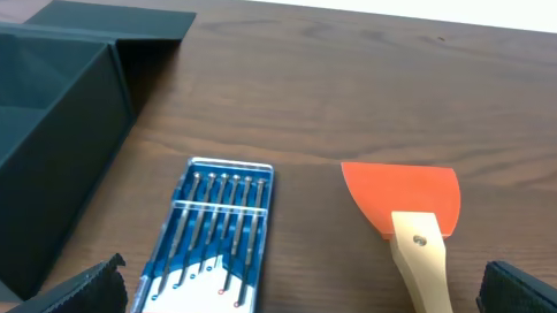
How far are the blue case seen at (208,243) and the point at (393,35) from each other? Tell me briefly. Not visible? Then just say 'absent'. Answer: 40.8 cm
Is it the point at (475,151) or the point at (295,223) that's closer to the camera? Tell me briefly. Answer: The point at (295,223) is in front.
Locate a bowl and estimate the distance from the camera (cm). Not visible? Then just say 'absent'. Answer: absent
How far into the scene is the point at (31,306), counting from the camera? Tell me briefly. Answer: That's 7.0 cm.
